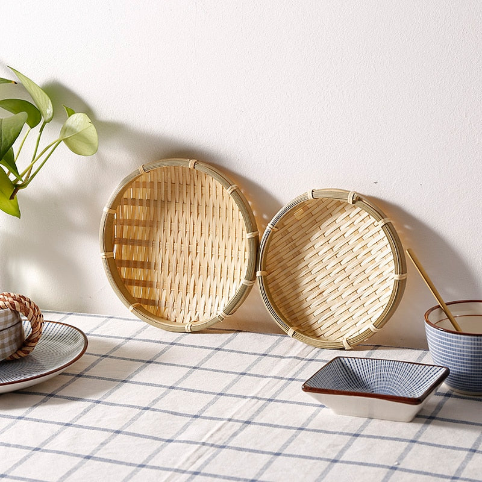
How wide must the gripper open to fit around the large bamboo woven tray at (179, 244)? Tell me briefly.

0.161 meters

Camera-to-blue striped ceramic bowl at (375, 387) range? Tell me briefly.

Roughly 0.897 meters.

